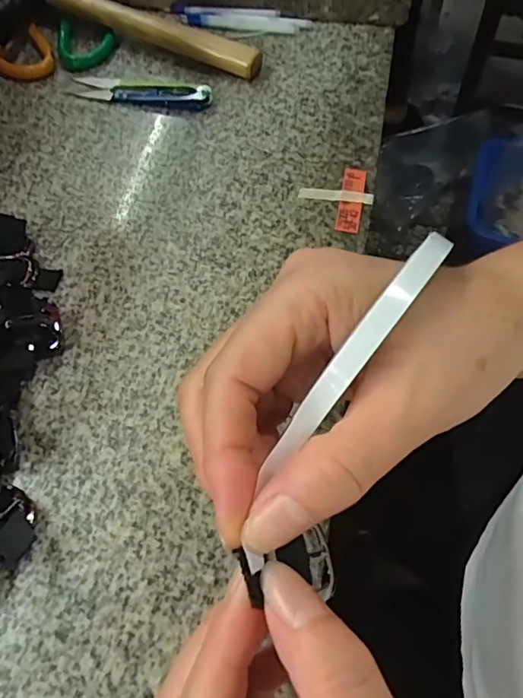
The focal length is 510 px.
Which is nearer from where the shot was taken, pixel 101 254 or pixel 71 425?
pixel 71 425

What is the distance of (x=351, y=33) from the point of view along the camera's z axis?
17.68 inches

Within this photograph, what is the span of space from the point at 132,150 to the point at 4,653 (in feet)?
1.05

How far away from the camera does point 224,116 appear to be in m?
0.40

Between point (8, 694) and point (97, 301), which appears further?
point (97, 301)

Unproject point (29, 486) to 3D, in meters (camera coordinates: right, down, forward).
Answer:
(-0.116, 0.069, 0.257)

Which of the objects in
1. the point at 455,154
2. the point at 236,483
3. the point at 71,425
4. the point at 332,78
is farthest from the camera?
the point at 455,154

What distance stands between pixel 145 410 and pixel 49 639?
11.1 cm

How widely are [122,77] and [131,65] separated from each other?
0.075 ft

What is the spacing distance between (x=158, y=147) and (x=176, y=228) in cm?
8.4

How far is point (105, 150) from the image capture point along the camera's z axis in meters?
0.38

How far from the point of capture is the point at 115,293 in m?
0.32

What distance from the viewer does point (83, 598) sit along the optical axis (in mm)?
230

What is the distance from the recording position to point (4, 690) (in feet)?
0.70

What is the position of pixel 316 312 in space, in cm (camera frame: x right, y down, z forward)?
(1.6, -1.1, 15.2)

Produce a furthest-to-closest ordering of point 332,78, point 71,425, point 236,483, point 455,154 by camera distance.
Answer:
point 455,154 > point 332,78 > point 71,425 > point 236,483

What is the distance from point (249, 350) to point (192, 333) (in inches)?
6.05

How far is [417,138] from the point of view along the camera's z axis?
125.2 centimetres

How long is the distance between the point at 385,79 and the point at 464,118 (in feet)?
3.05

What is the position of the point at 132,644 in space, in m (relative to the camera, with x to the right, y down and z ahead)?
(-0.055, 0.127, 0.221)

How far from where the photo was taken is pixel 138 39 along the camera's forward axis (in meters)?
0.43

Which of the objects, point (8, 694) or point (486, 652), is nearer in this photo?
point (8, 694)

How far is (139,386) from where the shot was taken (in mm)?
283
